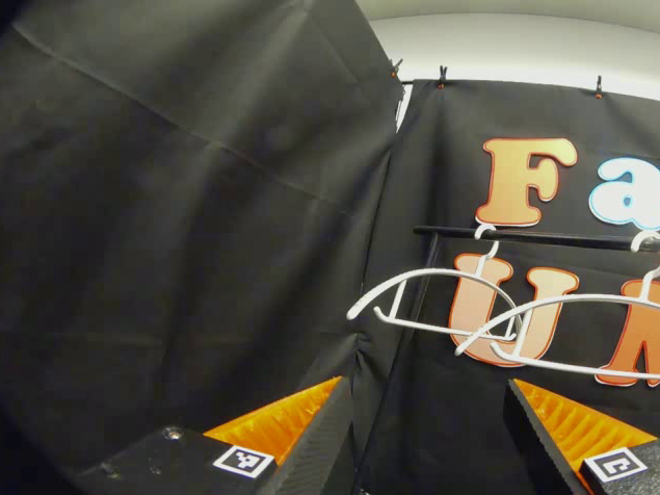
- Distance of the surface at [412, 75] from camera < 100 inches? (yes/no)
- yes
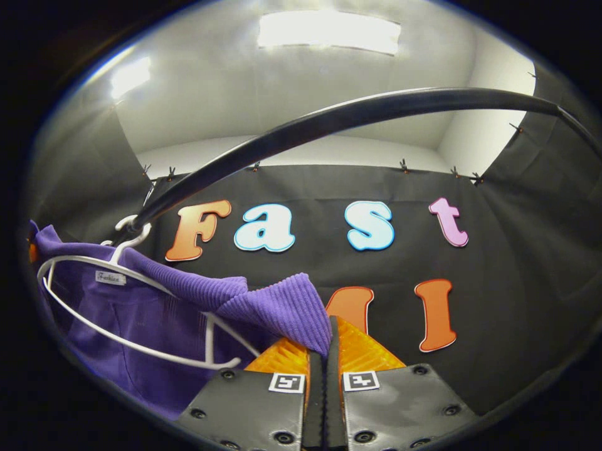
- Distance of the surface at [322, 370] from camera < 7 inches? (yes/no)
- yes
